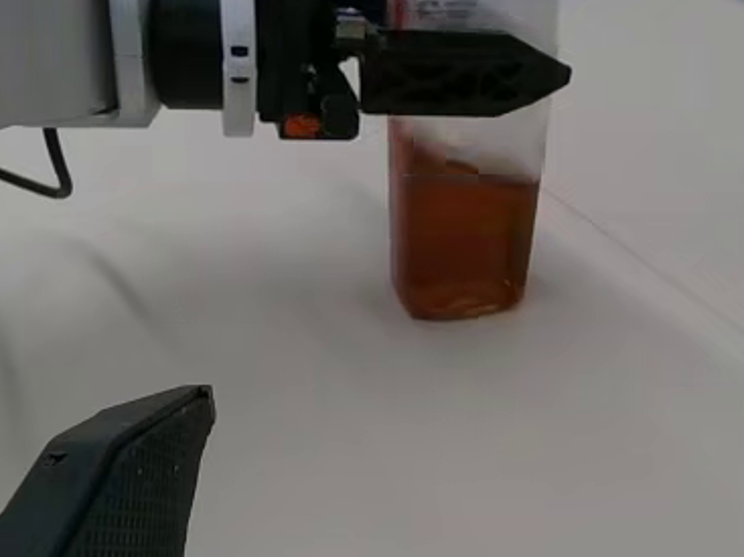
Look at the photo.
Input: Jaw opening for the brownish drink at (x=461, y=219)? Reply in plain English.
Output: Around 6 cm across.
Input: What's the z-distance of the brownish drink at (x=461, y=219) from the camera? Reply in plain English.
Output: Approximately 32 cm.
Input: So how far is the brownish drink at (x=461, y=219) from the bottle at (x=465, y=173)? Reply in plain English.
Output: Just about 2 cm.
